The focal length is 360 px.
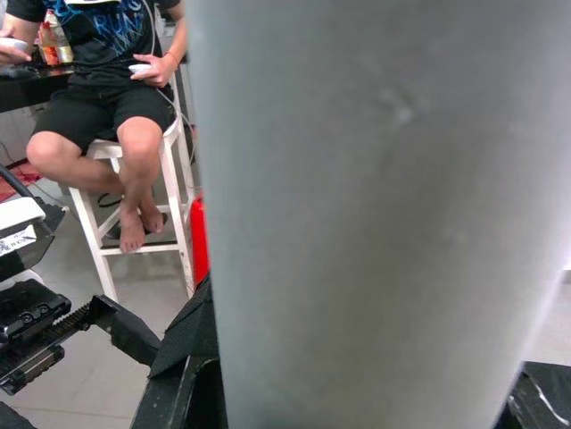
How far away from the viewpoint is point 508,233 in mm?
44

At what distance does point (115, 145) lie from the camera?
1.08 m

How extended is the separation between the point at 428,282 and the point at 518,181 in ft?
0.05

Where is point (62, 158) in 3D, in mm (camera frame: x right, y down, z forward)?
(-640, -148, 999)

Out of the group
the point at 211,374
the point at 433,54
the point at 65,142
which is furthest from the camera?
the point at 65,142

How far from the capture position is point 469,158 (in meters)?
0.04

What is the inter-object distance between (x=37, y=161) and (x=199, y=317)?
3.752 feet

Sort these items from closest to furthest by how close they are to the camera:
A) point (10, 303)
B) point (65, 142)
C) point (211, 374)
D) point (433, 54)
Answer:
1. point (433, 54)
2. point (211, 374)
3. point (10, 303)
4. point (65, 142)

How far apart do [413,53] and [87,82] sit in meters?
1.28

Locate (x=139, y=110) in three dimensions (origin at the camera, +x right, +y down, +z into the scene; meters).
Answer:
(-0.448, -0.304, 1.074)

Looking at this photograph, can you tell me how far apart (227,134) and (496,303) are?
0.04m

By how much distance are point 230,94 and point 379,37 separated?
0.060 feet

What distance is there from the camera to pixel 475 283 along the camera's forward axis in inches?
1.84

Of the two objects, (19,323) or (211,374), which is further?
(19,323)

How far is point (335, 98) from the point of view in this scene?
40 millimetres

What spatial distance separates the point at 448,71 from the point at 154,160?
3.687ft

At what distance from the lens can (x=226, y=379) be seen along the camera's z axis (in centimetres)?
6.1

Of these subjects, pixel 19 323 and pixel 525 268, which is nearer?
pixel 525 268

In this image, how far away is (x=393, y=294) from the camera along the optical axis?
4.8 cm

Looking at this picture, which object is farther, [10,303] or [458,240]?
[10,303]

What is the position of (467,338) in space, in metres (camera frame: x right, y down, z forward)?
(0.026, 0.018, 0.051)

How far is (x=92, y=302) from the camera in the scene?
0.22 m

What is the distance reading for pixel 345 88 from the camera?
0.04 m
